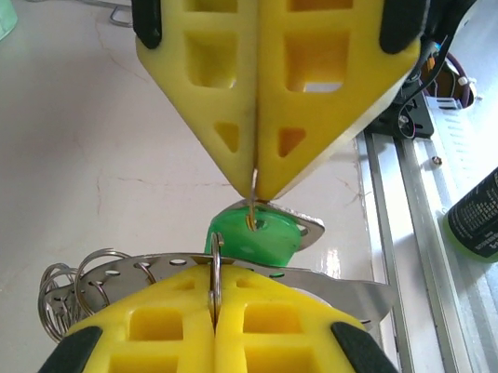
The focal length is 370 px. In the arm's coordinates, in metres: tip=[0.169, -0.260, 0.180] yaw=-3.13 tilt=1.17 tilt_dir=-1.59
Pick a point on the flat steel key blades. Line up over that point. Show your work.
Flat steel key blades: at (331, 285)
Going straight down, the gripper lands: below the picture
Offset right in the picture ~ 0.037 m
Offset up in the picture ~ 0.009 m
Picture right, in the arm's axes = (cos(yaw), sin(yaw)) = (cos(-3.13), sin(-3.13)) = (-1.000, -0.012)
Picture up, in the arm's axes = (-sin(yaw), cos(yaw)) = (0.012, -1.000)
Move = offset right * picture right + offset up * picture up = 0.037 * (-1.000, -0.012) + 0.009 * (0.012, -1.000) = (-0.037, -0.009) m
Goal = tip + move = (0.169, -0.260) + (-0.037, -0.009) = (0.132, -0.269) m
Length of the move = sqrt((-0.037)**2 + (-0.009)**2) = 0.038 m
Lined up before the move (within 0.02 m)? 0.038 >= 0.02, so no
